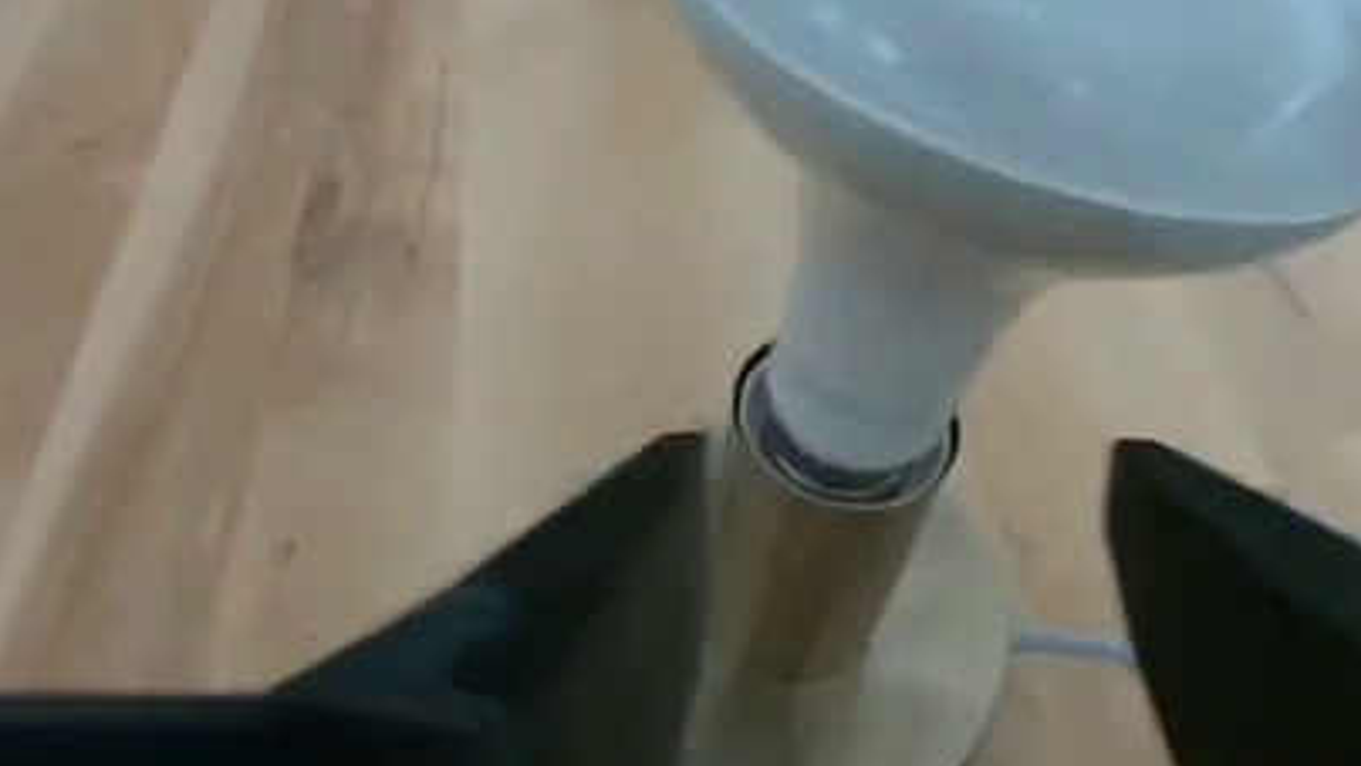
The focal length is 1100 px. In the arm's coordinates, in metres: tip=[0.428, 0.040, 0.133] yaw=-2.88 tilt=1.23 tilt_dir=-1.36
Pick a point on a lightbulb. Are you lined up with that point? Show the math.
Lightbulb: pixel (1055, 8)
Where the gripper would land if lowered vertically: below the picture
Error right in the picture ≈ 0.006 m
Error up in the picture ≈ 0.023 m
Picture right, in the arm's axes = (cos(yaw), sin(yaw)) = (cos(-2.88), sin(-2.88)) = (-0.966, -0.259)
Picture up, in the arm's axes = (-sin(yaw), cos(yaw)) = (0.259, -0.966)
Move = error right × picture right + error up × picture up = 0.006 × (-0.966, -0.259) + 0.023 × (0.259, -0.966) = (0.000, -0.024) m
New position = tip + move = (0.428, 0.040) + (0.000, -0.024) = (0.428, 0.016) m
Distance to move = √(0.000² + (-0.024)²) = 0.024 m
Lined up (within 0.02 m)? 0.024 ≥ 0.02, so no
